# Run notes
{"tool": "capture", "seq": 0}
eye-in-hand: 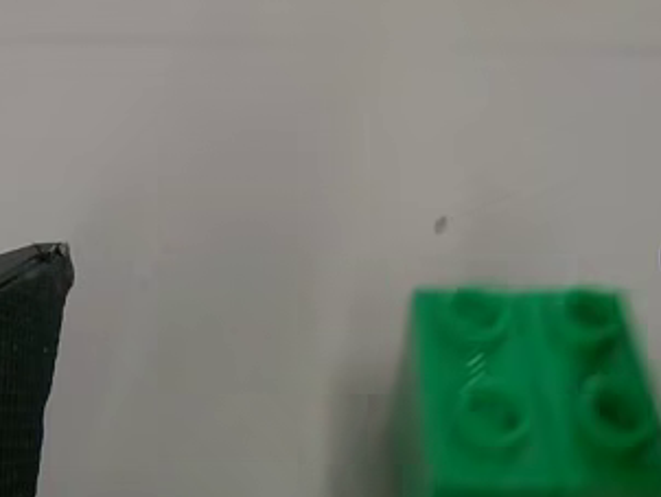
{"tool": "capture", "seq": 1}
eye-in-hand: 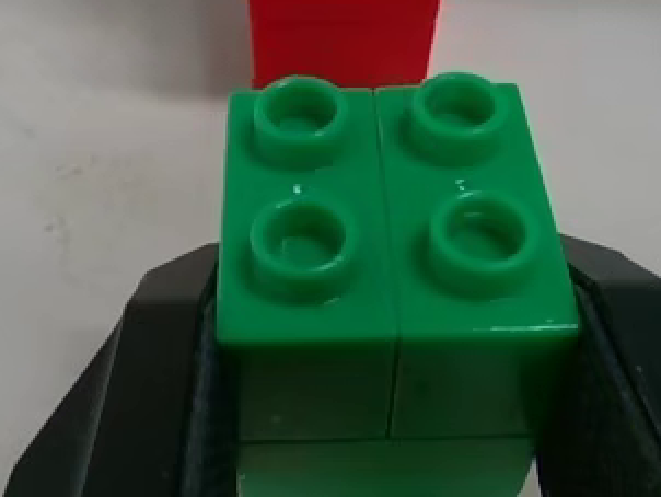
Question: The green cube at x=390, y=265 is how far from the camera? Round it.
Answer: ~0.08 meters

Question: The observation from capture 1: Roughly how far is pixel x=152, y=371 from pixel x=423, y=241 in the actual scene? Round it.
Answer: ~0.03 meters

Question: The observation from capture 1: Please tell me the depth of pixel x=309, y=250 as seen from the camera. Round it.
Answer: ~0.08 meters

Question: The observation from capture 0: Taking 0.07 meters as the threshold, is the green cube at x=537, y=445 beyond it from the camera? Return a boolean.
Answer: True

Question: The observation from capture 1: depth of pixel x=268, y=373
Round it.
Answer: ~0.08 meters

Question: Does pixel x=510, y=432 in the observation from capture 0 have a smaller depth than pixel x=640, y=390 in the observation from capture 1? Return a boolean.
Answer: False

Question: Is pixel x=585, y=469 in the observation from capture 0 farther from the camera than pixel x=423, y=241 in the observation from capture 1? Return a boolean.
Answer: True

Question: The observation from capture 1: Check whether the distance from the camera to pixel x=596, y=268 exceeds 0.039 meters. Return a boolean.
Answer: True

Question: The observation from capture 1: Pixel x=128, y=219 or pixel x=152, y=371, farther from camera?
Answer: Pixel x=128, y=219

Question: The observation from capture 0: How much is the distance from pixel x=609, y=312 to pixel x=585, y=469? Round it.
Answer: ~0.02 meters

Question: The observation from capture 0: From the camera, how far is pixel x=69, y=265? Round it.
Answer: ~0.10 meters

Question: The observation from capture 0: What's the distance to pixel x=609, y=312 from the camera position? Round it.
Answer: ~0.12 meters

